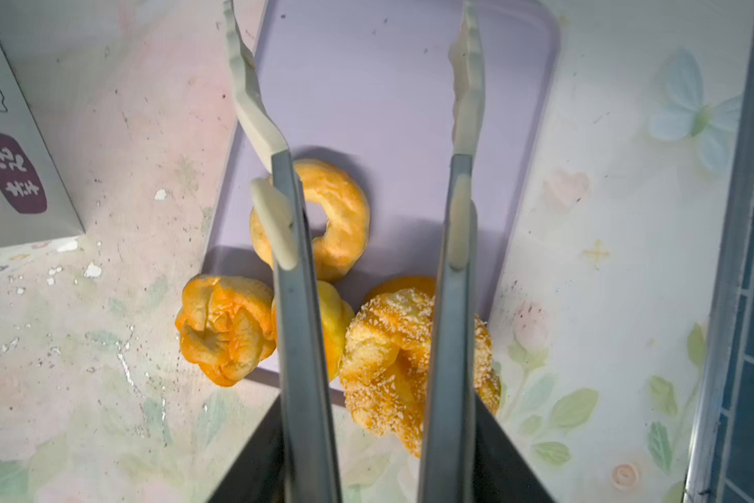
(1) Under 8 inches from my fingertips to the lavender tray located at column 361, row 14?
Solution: No
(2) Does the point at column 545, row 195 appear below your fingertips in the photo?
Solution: No
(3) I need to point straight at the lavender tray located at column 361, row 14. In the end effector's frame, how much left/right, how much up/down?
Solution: Left by 0.2 inches and up by 3.6 inches
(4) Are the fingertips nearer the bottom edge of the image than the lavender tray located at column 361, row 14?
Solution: Yes
